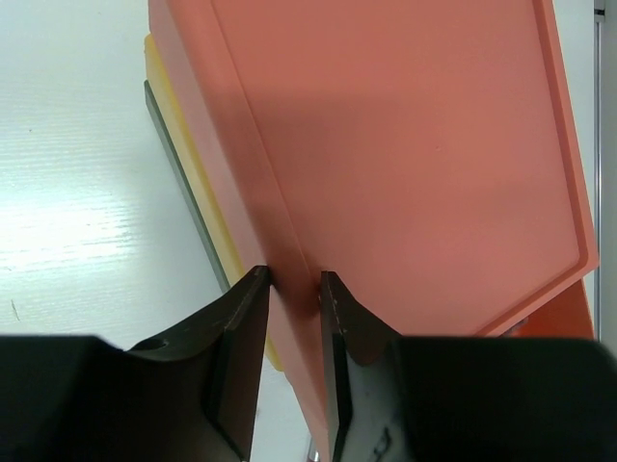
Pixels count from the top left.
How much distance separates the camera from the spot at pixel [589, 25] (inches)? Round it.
Roughly 21 inches.
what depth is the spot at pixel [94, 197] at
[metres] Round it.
Roughly 0.31 metres.
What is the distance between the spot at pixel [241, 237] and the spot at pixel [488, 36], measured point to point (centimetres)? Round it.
Roughly 14 centimetres.
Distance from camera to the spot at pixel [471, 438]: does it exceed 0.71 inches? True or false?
True.
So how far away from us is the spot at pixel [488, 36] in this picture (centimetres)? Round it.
Roughly 17 centimetres.
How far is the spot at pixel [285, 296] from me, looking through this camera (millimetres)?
Roughly 142 millimetres.
